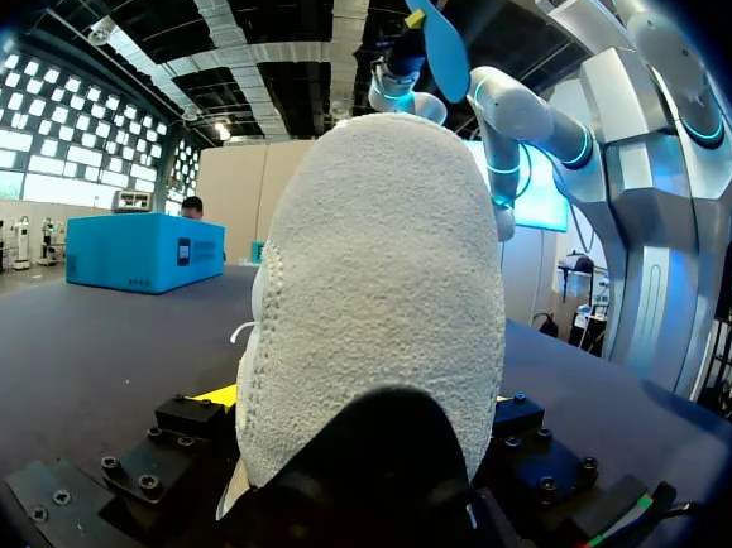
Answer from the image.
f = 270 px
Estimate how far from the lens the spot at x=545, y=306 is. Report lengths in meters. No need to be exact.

Approximately 2.4 m.

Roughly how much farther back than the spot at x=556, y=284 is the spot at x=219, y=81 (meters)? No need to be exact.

Approximately 1.6 m.

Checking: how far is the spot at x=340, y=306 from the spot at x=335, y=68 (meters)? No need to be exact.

Approximately 5.4 m.

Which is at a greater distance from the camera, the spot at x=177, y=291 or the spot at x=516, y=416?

The spot at x=177, y=291.

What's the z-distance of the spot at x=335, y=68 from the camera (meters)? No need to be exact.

Approximately 3.8 m.

